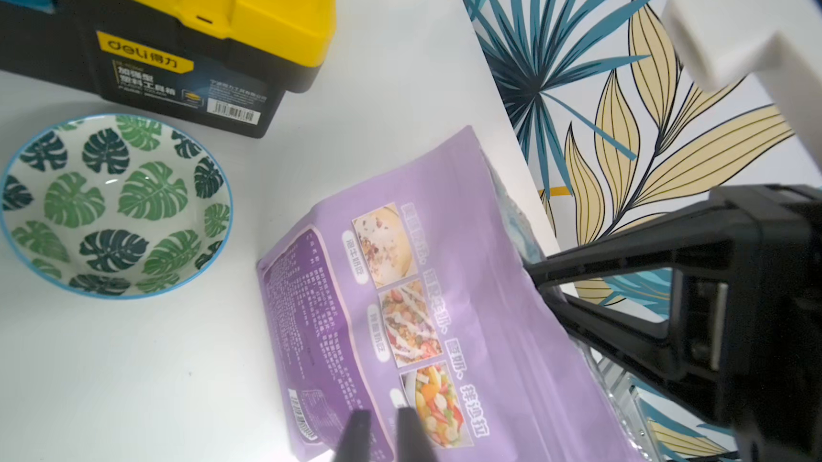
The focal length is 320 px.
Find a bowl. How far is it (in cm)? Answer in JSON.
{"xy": [116, 199], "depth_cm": 24.8}
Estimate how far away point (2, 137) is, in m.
0.230
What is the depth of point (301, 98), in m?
0.374
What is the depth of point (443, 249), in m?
0.175
